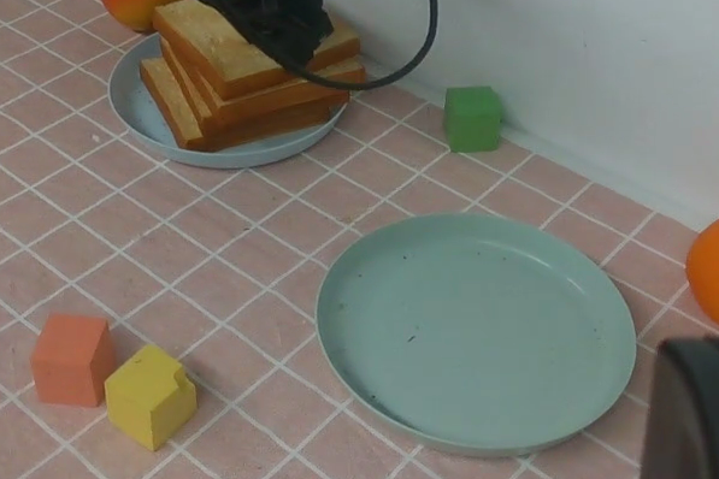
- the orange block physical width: 0.048 meters
